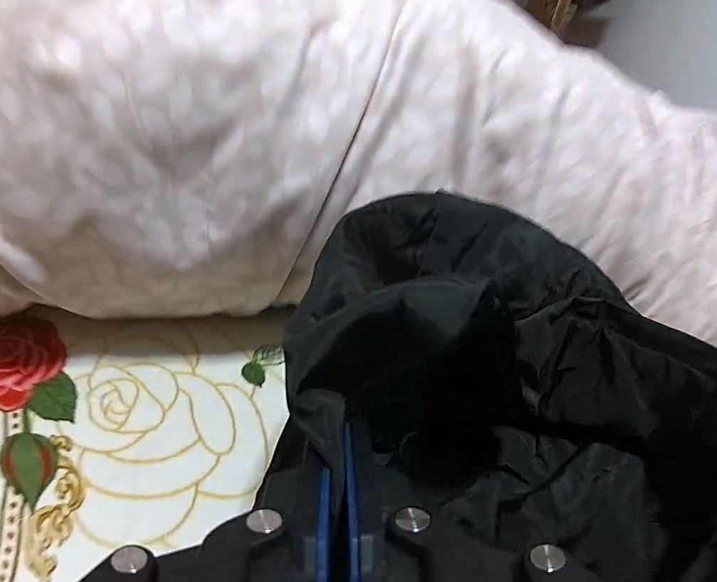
Which one is farther, camera-wise: the surface at [138, 382] or the surface at [25, 451]? Return JSON.
Answer:
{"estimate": "surface at [138, 382]"}
I want to know how far the surface at [206, 436] is from the camera. Answer in centimeters. Return JSON.
Answer:
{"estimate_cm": 26.2}
Compute the depth of the surface at [83, 177] in camera coordinates. Answer in centimeters. Return JSON.
Answer:
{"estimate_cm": 20.4}
